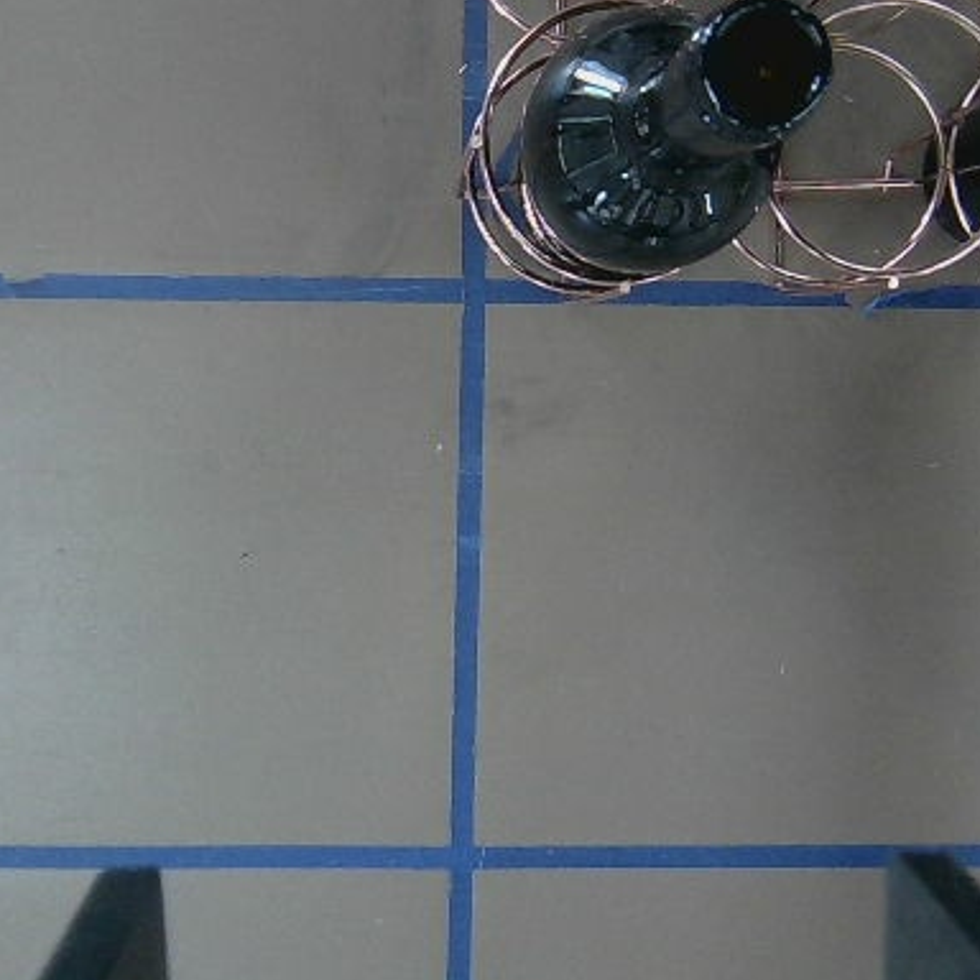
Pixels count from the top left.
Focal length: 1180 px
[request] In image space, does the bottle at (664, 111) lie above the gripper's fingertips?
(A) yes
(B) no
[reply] (A) yes
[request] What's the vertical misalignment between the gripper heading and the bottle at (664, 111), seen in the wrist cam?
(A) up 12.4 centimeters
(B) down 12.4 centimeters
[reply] (A) up 12.4 centimeters
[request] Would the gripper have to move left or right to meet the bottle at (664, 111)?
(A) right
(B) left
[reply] (A) right
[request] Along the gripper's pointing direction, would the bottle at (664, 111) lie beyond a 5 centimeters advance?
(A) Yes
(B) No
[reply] (A) Yes
